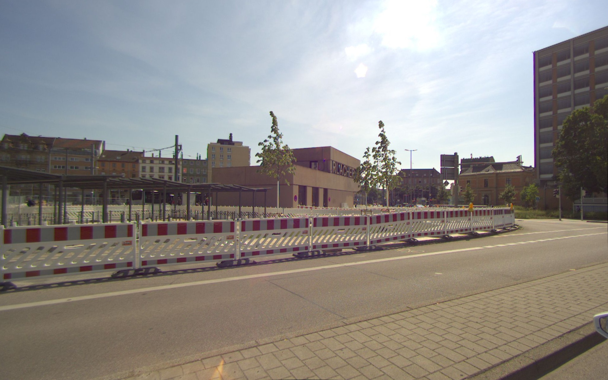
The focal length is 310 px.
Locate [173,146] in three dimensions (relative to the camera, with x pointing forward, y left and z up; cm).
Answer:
(2742, 1170, 391)

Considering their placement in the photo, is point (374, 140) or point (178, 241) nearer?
point (178, 241)

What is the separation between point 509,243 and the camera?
34.5 feet

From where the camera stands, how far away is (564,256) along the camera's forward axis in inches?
310

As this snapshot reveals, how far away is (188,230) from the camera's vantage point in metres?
7.11

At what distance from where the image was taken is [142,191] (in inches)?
1595

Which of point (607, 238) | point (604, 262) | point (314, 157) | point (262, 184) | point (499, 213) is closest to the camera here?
point (604, 262)

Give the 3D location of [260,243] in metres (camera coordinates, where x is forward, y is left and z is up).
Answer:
(10.24, 1.52, -1.63)

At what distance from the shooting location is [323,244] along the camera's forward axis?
918 cm

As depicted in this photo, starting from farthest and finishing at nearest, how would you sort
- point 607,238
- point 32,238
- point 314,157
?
point 314,157
point 607,238
point 32,238

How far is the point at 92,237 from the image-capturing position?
20.6ft

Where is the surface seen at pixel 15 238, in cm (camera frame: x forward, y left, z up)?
(561, 523, -80)

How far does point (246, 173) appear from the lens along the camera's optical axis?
94.9 ft

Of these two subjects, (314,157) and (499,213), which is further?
(314,157)

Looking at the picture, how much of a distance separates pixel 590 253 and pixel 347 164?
3423 centimetres

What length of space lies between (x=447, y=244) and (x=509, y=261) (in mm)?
3071

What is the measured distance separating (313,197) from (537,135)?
2857 inches

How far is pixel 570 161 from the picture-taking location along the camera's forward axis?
4777cm

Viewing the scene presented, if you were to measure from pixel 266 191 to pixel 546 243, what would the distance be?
21233mm

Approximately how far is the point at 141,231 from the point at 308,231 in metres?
9.38

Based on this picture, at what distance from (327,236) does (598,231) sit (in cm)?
1303

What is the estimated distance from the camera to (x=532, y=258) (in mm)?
7738

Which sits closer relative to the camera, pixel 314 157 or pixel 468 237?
pixel 468 237
